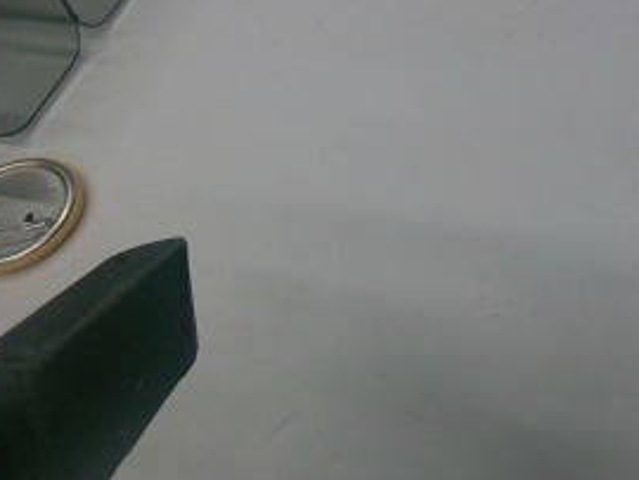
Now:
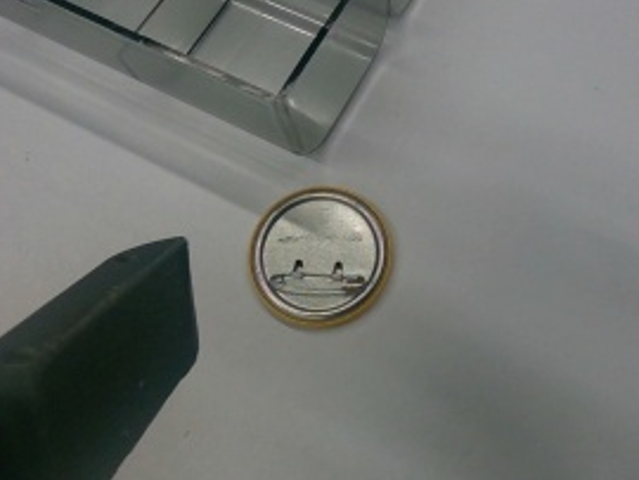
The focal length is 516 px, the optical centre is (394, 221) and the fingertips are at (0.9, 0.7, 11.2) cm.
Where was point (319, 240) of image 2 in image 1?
[12, 200]
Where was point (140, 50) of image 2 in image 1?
out of view
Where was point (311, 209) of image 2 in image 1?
[5, 179]
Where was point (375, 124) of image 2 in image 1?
[82, 110]
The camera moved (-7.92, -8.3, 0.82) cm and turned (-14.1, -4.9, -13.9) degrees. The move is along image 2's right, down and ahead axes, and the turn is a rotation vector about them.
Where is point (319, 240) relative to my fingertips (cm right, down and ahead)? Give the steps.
Same point in image 1: (12, 200)
Lens distortion: small
Corrected for the turn = (12, 200) rotated by (14.1, 4.9, 13.9) degrees = (87, -13)
Shift in y = -13 - 240 = -253 px
Pixels from centre = -13 - 221 = -234 px
Depth = (focal length * move down - pixels from centre * move ahead) / shift = (516 * (-8.3) - (-234) * 0.82) / (-253) = (-4282.8 - (-191.88)) / (-253) = -4090.92 / (-253) = 16.2 cm
Right of the camera = (x - centre x) * depth / focal length = (319 - 394) * 16.2 / 516 = -2.4 cm
Down from the camera = (y - centre y) * depth / focal length = (240 - 221) * 16.2 / 516 = 0.6 cm
Offset = (right, down, depth) - fingertips = (-2.4, 0.6, 16.2) - (0.9, 0.7, 11.2) = (-3.3, -0.1, 5.0) cm
Between the fingers? no
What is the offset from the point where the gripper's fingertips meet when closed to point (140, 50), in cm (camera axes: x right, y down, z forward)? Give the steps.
Same point in image 1: out of view, so can't triangulate
Depth ~ 13.7 cm
Right of the camera = (x - centre x) * depth / focal length = (140 - 394) * 13.7 / 516 = -6.7 cm
Down from the camera = (y - centre y) * depth / focal length = (50 - 221) * 13.7 / 516 = -4.5 cm
Offset = (right, down, depth) - fingertips = (-6.7, -4.5, 13.7) - (0.9, 0.7, 11.2) = (-7.6, -5.2, 2.5) cm
Between the fingers? no
